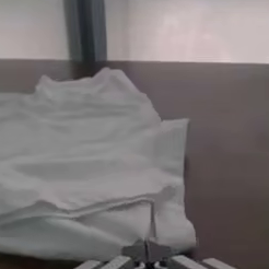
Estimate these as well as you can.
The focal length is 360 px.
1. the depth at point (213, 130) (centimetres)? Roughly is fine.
That's 44 cm.
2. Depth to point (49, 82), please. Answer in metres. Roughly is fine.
About 0.56 m from the camera.
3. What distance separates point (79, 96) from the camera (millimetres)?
That's 522 mm.
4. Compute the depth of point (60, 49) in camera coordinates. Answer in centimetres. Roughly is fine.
The camera is 96 cm from point (60, 49).
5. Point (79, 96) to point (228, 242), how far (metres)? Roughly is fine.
I'd say 0.32 m.
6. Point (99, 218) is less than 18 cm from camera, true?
No
